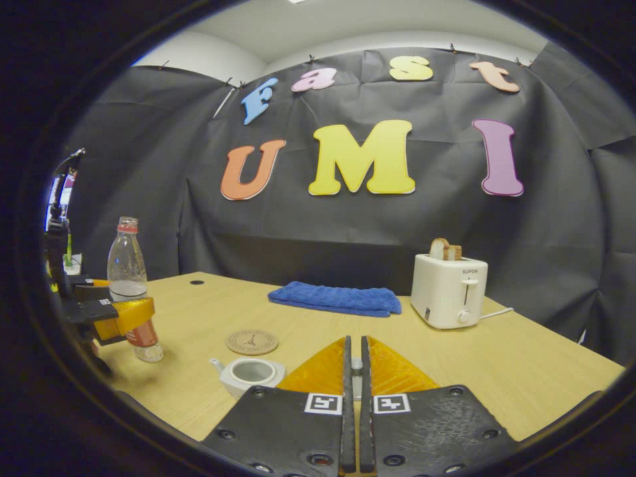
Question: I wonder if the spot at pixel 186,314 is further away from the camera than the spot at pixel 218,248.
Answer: No.

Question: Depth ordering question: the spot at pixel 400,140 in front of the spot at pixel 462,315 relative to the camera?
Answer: No.

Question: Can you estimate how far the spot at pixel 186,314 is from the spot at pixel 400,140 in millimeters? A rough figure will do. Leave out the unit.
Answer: 839

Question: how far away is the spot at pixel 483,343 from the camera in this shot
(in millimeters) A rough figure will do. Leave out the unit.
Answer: 250

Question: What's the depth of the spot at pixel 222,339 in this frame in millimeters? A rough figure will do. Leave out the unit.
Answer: 319

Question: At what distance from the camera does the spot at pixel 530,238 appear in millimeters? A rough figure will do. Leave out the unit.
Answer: 398

